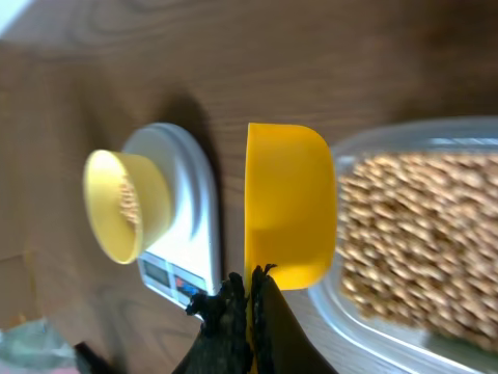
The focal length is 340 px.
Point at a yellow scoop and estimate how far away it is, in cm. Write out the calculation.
Pixel: (288, 187)
Edge pixels: (290, 125), (290, 289)
Span in the image = 289 - 125 = 164 px
Actual span ≈ 6.0 cm
Distance = focal length × actual span / span in the image = 340 × 6.0 / 164 = 12.4 cm
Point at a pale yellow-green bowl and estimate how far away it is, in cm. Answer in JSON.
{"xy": [125, 239], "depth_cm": 38.1}
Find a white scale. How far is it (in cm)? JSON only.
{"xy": [177, 263], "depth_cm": 38.7}
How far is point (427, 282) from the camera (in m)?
0.17
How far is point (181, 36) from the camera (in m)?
0.35
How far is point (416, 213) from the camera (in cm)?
17.0
